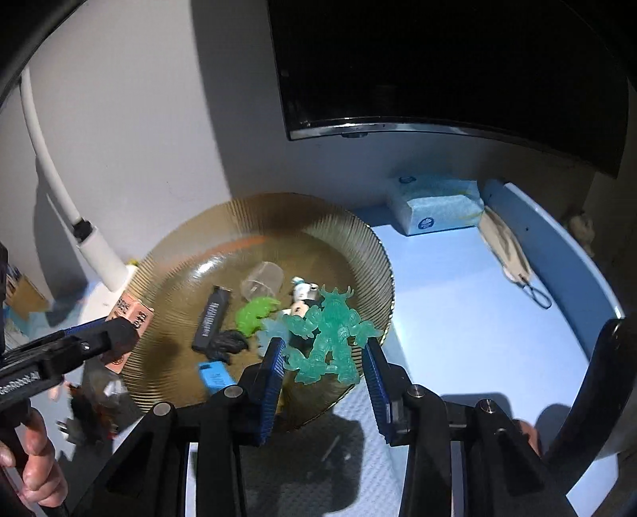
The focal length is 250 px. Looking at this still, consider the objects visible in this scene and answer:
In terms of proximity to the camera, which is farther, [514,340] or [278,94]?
[278,94]

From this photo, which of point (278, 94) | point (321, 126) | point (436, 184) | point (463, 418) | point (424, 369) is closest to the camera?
point (463, 418)

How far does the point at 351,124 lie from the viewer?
0.613 ft

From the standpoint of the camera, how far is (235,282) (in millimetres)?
290

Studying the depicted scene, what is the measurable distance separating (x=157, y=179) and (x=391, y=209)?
359 millimetres

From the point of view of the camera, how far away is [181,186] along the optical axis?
11.41 inches

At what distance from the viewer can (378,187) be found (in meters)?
0.366

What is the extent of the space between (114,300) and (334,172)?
392 millimetres

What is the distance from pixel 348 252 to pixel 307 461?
0.709 feet

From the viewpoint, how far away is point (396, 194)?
33.1cm

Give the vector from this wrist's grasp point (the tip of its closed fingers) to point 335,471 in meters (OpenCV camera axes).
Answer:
(0.011, 0.119, 0.024)

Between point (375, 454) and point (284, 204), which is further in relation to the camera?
point (284, 204)

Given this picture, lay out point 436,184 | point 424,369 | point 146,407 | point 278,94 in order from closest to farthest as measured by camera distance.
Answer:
point 146,407 → point 424,369 → point 278,94 → point 436,184

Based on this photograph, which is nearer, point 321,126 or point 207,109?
point 321,126

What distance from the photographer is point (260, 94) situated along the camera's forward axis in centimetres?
22.6

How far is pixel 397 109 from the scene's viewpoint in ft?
0.582

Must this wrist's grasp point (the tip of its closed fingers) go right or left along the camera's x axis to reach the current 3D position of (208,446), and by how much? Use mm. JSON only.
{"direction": "left", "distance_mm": 31}

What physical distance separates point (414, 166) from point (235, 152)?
272 mm

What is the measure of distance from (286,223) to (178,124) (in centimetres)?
20.2

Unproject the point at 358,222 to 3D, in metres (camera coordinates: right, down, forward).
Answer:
(0.037, -0.058, 0.241)

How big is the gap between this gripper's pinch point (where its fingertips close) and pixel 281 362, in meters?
0.030

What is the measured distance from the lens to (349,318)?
14.0 centimetres

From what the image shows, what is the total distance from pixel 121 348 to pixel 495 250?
0.445 meters

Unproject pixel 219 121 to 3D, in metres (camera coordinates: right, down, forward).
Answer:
(-0.126, -0.198, 0.240)

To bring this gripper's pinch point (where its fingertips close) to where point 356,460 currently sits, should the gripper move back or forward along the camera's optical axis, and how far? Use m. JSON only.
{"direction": "forward", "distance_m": 0.029}

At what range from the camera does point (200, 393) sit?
7.47 inches

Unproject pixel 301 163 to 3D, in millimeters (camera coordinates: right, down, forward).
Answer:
(-28, -162, 312)
